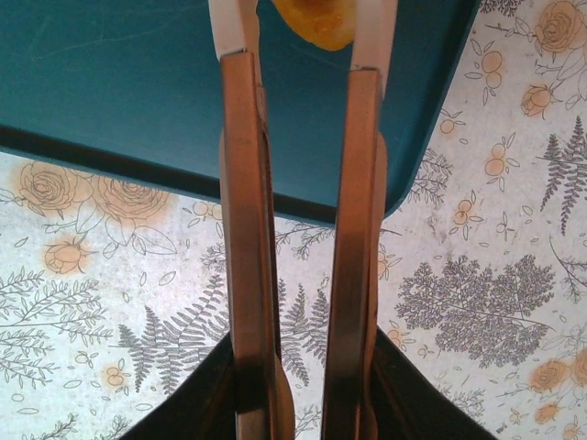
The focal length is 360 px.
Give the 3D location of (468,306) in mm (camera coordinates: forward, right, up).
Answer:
(246, 120, -58)

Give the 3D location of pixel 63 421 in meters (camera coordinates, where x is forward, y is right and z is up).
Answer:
(0.221, -0.145, -0.124)

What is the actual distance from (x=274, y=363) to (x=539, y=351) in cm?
28.2

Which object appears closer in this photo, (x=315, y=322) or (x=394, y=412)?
(x=394, y=412)

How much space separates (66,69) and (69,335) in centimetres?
14.5

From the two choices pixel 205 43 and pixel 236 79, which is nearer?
pixel 236 79

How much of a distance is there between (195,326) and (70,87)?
14.4 centimetres

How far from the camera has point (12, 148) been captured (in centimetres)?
16.3

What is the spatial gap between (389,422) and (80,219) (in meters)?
0.184

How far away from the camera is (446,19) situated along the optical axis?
0.183m

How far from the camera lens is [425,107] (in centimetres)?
19.4

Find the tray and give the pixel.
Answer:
(119, 82)

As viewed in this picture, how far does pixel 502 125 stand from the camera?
0.694 ft

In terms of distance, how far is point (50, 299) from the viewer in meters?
0.198

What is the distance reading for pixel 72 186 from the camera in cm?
18.3

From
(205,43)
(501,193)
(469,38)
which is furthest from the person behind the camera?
(501,193)

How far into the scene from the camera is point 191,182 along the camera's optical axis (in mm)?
188

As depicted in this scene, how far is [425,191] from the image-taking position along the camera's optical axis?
216mm
